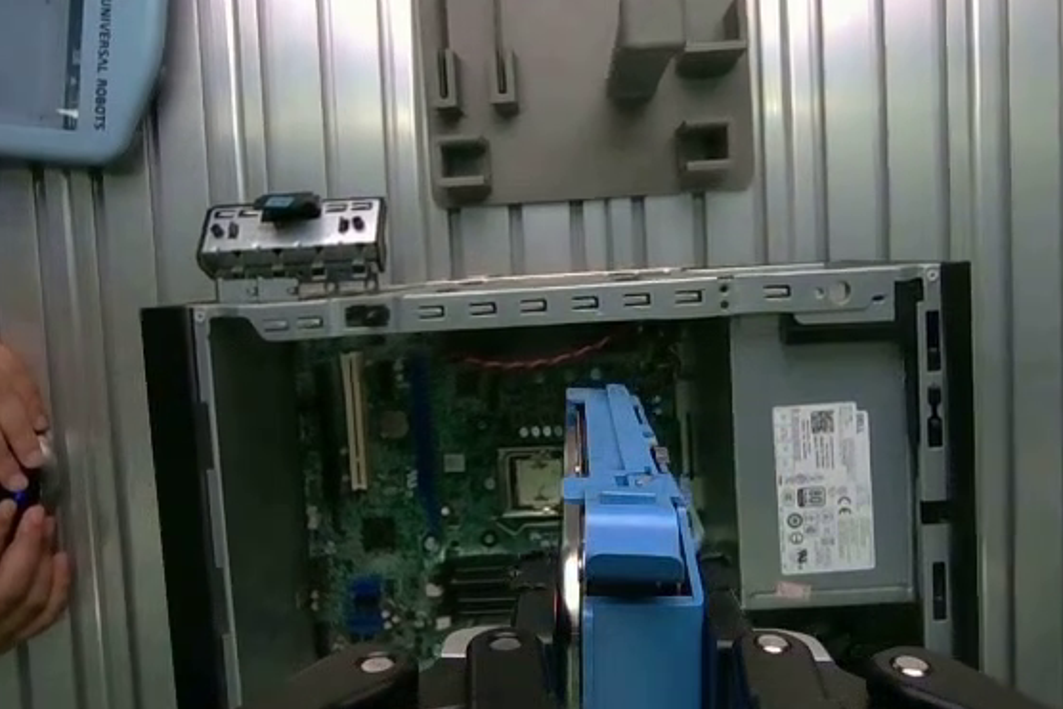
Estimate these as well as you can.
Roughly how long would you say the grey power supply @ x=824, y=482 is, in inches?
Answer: 5 inches
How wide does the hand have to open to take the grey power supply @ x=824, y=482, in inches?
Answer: 3 inches
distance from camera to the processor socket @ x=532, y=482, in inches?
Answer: 19 inches
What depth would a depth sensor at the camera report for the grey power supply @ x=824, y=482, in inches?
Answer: 13 inches
